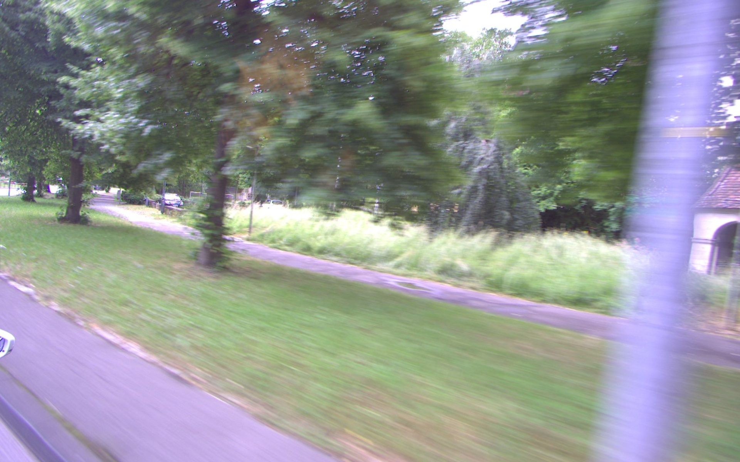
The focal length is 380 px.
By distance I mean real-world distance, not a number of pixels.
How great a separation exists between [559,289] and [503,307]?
2260 millimetres

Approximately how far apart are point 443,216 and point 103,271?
1388 centimetres

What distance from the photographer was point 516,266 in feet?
39.0

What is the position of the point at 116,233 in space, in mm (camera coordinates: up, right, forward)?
(267, -8375, 12501)

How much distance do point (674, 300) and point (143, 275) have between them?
23.4 feet

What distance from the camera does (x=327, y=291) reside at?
6.89 meters

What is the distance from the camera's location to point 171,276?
6595mm

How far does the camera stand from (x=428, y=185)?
6.15m

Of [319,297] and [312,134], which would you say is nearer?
[312,134]

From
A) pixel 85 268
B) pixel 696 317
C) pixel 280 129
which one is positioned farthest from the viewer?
pixel 85 268

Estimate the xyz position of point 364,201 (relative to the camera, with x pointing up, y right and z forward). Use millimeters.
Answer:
(630, -111, 6189)

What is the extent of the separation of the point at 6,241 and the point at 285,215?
13151 millimetres

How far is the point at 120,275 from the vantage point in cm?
640

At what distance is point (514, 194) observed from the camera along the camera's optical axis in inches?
714

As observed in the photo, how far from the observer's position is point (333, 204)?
5452 millimetres

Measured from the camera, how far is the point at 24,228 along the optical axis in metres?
11.3

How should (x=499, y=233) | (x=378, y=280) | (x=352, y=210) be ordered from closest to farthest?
(x=352, y=210) < (x=378, y=280) < (x=499, y=233)

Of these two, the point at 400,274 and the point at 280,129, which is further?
the point at 400,274

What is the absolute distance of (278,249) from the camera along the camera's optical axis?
1522 cm

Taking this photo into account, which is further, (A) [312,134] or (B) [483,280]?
(B) [483,280]

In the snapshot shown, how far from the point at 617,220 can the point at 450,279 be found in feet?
56.0

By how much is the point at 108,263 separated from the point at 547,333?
7.70m

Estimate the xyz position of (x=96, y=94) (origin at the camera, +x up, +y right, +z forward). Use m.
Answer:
(3.05, -5.95, 8.21)
